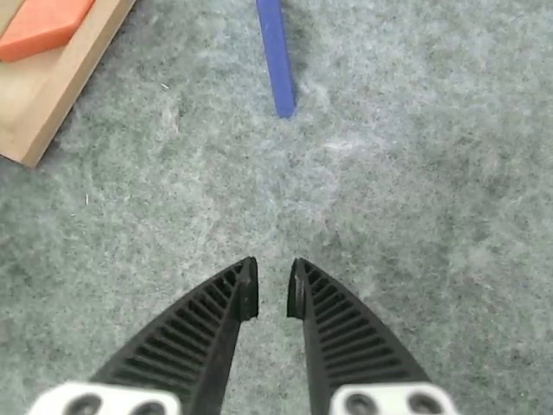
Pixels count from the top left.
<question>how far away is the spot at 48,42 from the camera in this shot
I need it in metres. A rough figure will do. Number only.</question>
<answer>0.17</answer>
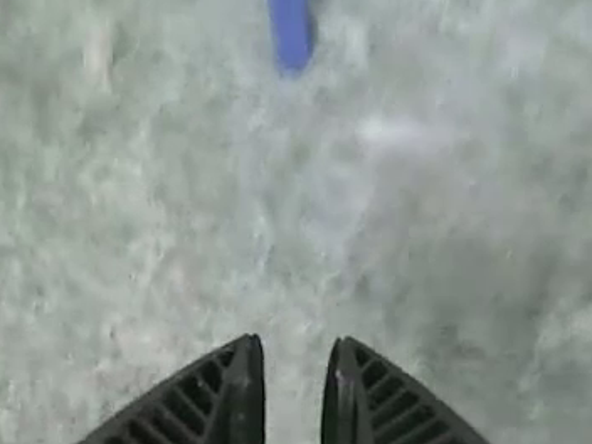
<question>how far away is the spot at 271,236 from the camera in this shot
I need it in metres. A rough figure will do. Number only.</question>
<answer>0.20</answer>
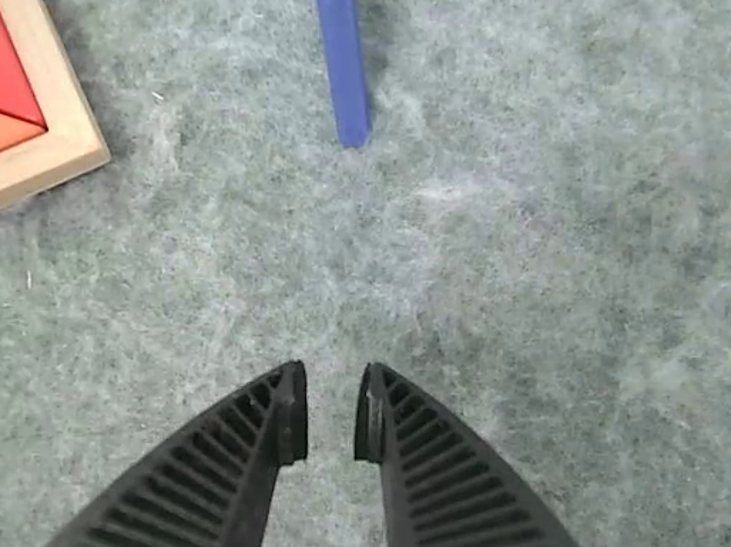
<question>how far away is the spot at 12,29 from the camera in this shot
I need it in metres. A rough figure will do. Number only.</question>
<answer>0.16</answer>
